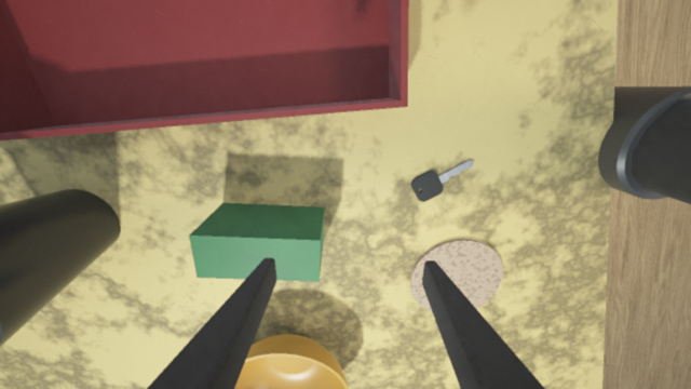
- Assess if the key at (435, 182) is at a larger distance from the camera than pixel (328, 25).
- yep
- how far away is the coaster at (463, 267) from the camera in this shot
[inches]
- 10.4in
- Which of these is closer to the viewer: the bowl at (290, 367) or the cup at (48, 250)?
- the cup
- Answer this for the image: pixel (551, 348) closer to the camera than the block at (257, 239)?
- nope
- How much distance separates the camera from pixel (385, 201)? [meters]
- 0.241m
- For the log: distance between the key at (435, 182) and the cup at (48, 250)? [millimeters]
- 288mm
